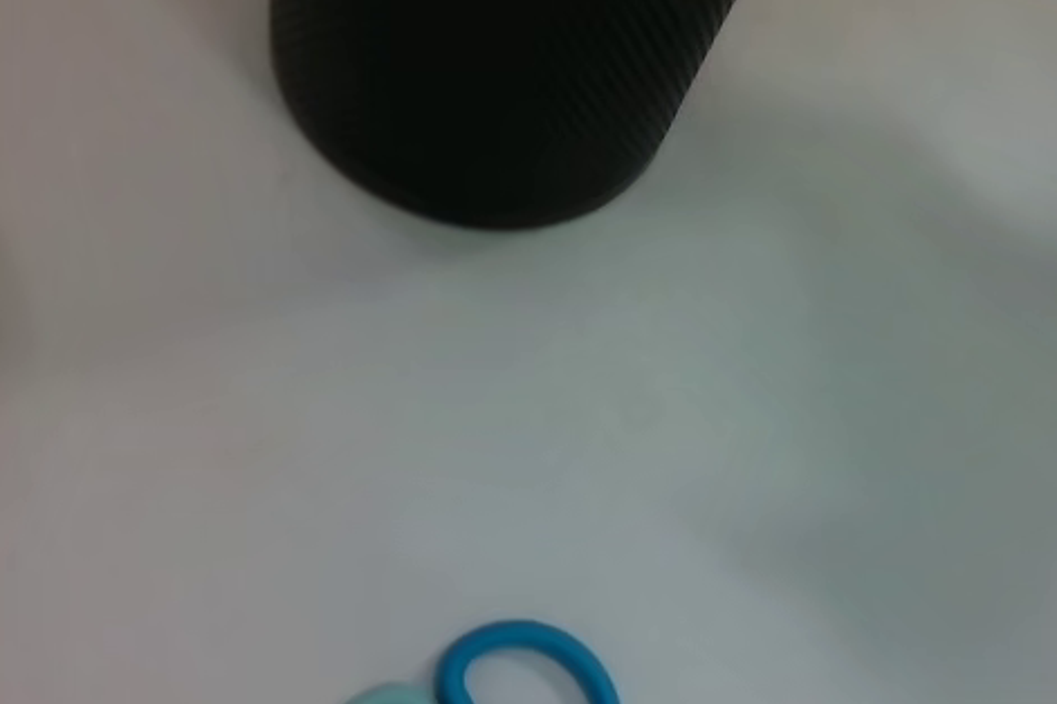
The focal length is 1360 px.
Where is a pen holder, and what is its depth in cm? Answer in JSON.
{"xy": [494, 21], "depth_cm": 20.3}
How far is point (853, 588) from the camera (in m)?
0.251
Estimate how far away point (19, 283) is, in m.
0.229
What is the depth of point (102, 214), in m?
0.237
